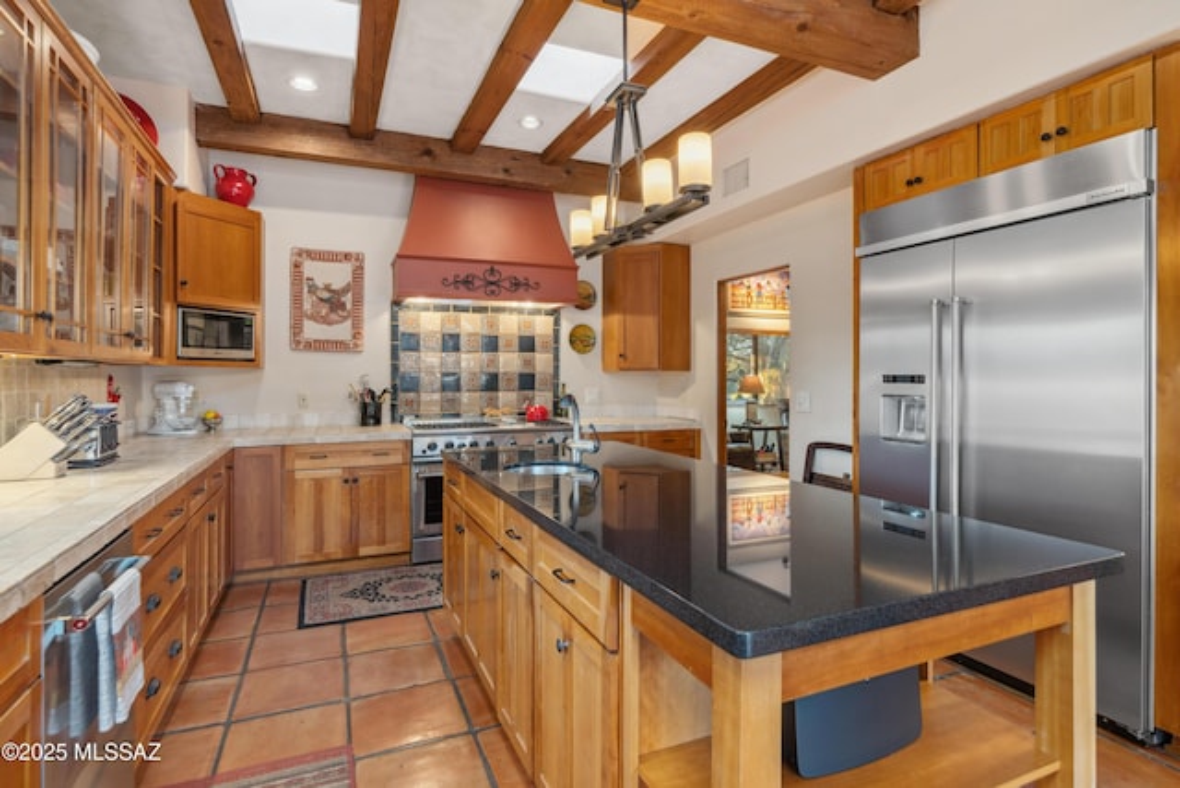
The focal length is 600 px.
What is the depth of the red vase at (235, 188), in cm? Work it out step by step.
Opposite edges: (214, 185), (257, 185)
Physical size ≈ 28.0 cm
Size in pixels = 257 − 214 = 43 px
Depth = focal length × physical size ÷ size in pixels = 600 × 28.0 ÷ 43 = 390.7 cm
